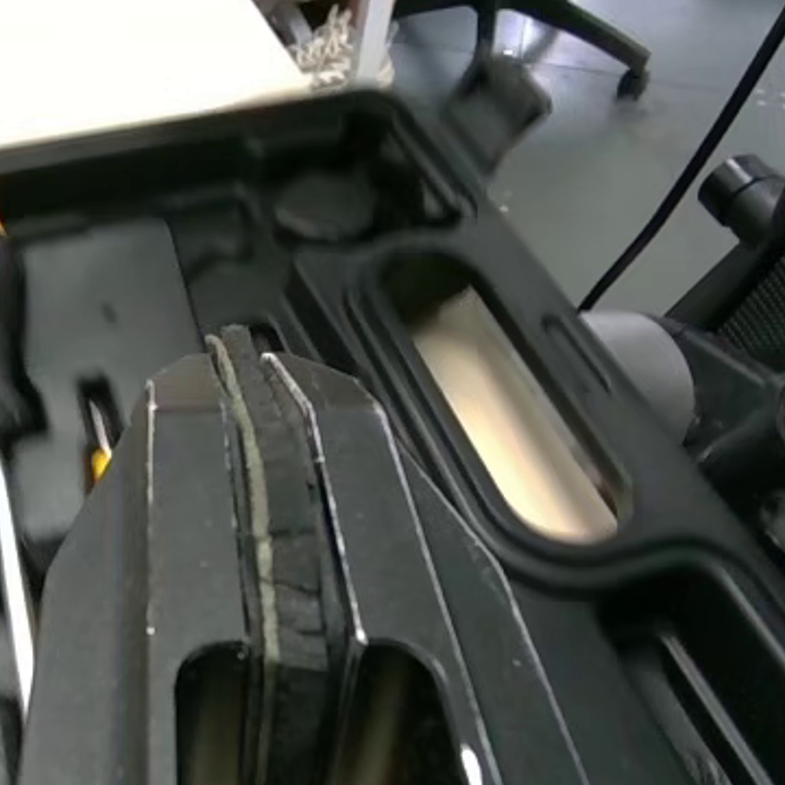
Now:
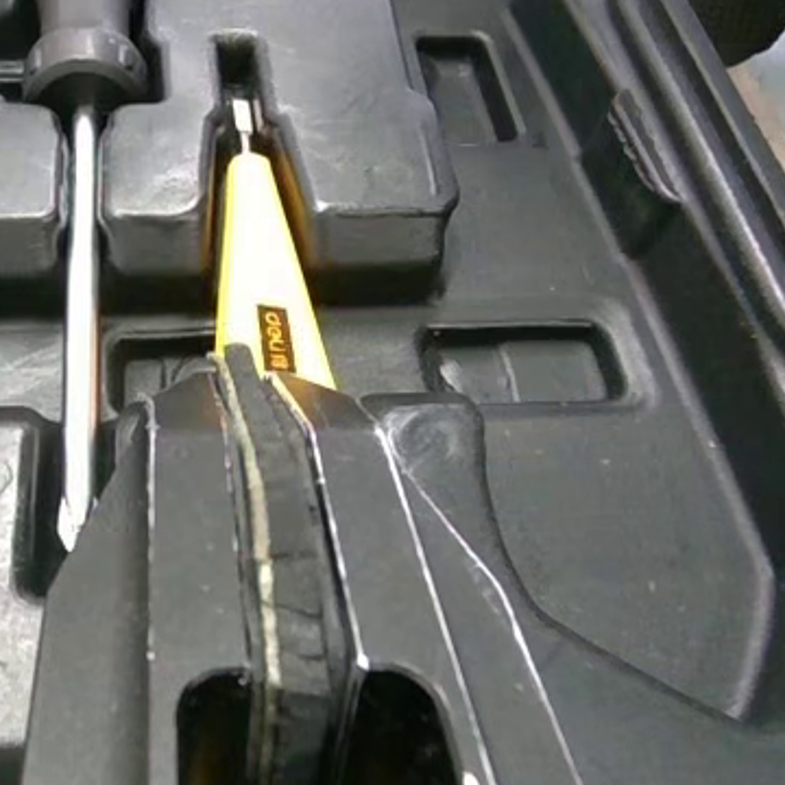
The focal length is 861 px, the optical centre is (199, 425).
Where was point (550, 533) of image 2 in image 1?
hidden
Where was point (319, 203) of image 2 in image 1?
hidden
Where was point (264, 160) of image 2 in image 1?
hidden
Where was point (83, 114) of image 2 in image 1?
out of view
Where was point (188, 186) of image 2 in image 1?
[78, 503]
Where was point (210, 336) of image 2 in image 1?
hidden
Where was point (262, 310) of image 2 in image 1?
hidden
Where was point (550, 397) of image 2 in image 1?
hidden
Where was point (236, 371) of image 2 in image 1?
on the gripper
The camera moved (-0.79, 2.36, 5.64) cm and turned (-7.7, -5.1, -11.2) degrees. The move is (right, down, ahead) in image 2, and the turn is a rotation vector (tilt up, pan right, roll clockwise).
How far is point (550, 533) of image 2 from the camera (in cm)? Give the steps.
In image 1: hidden, so can't triangulate
Depth ≈ 11.0 cm
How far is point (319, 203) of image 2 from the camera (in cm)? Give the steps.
In image 1: hidden, so can't triangulate
Depth ≈ 12.4 cm
